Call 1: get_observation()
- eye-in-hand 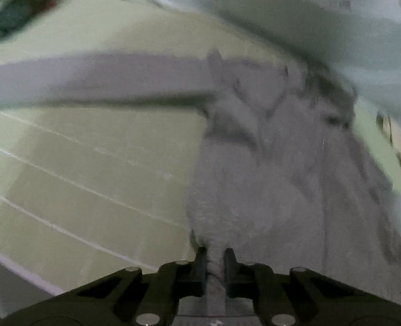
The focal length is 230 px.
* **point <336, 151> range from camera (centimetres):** 35.8
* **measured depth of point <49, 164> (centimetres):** 20.0
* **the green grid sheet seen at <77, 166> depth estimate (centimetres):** 20.9
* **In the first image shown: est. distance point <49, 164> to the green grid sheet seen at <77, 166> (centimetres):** 3.4
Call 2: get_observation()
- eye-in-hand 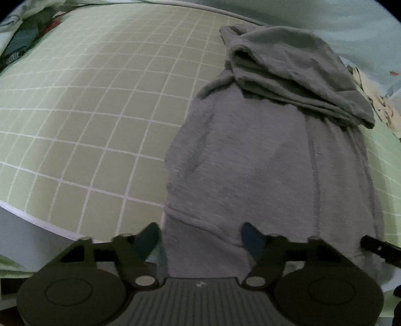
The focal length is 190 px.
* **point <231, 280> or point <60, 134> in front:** point <231, 280>
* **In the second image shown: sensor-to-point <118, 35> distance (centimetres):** 26.6
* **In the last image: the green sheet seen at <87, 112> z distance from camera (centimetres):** 19.2
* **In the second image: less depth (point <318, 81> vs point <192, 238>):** point <192, 238>
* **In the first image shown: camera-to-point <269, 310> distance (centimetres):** 5.7
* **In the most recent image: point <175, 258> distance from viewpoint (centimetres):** 14.2
